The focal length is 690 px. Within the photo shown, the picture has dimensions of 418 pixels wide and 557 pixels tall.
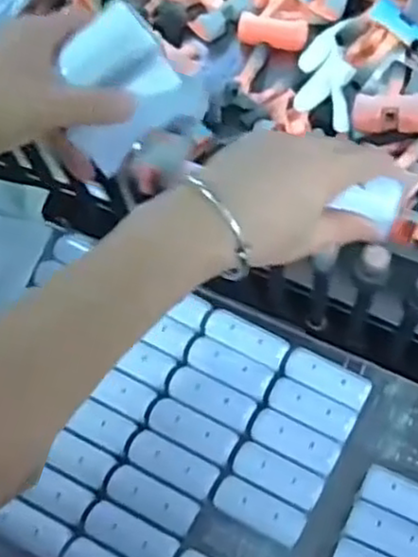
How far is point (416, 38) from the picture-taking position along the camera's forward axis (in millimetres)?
716

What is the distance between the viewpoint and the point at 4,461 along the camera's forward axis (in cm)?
34.7

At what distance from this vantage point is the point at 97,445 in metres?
0.58

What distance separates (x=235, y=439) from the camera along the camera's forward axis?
57.4 centimetres

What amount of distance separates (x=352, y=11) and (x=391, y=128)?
17.4 cm

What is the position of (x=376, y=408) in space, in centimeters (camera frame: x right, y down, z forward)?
(14.8, 11.4, 58.5)

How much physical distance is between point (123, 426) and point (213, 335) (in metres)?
0.11

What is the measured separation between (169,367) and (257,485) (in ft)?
0.42

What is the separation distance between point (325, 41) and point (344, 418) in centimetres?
43.3

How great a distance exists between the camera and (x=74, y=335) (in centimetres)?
34.6

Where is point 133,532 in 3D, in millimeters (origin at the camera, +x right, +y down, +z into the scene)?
(-57, 200, 542)

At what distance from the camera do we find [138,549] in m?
0.54

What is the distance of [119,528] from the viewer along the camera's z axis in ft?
1.79

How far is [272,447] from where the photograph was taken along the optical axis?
1.854 feet

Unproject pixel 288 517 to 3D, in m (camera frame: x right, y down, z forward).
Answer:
(0.065, 0.193, 0.542)

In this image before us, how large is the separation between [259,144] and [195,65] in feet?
1.47

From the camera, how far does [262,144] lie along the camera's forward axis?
37.1 centimetres
